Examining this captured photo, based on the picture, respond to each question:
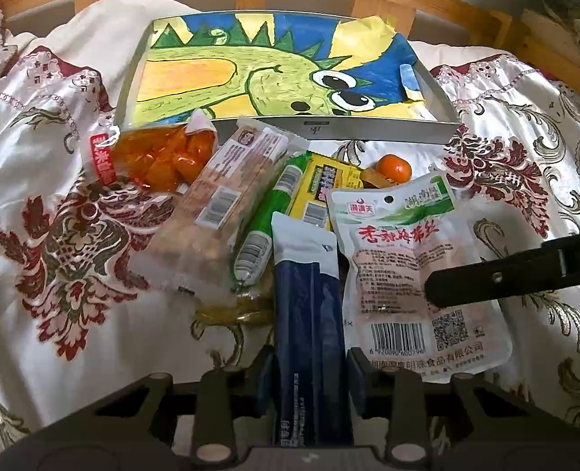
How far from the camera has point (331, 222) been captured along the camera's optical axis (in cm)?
22.5

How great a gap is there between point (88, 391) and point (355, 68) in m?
0.434

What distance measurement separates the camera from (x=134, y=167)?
0.226 m

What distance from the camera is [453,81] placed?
1.301 ft

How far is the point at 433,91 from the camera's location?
1.154ft

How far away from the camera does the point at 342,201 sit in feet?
0.780

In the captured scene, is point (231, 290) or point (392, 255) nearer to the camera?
point (231, 290)

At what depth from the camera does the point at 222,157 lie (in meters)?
0.205

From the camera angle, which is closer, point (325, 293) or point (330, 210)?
point (325, 293)

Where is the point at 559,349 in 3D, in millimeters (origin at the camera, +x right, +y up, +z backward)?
(198, -77, -174)

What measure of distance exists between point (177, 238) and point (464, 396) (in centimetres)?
14.2

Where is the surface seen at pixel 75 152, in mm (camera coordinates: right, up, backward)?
(-204, 85, -262)

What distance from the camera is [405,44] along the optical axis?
1.279 ft

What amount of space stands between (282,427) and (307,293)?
0.065m

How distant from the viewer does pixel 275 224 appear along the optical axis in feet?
0.626

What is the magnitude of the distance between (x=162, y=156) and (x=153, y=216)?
4.7 centimetres

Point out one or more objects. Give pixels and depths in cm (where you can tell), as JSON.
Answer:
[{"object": "yellow pack", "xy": [327, 180], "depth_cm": 25.9}, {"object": "orange snack bag", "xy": [157, 162], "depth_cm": 23.0}, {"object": "clear biscuit pack", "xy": [215, 215]}, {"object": "floral satin bedspread", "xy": [62, 243], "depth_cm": 18.6}, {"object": "mandarin", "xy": [393, 168], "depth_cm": 27.5}, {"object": "dinosaur-picture box", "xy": [290, 72], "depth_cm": 36.6}]
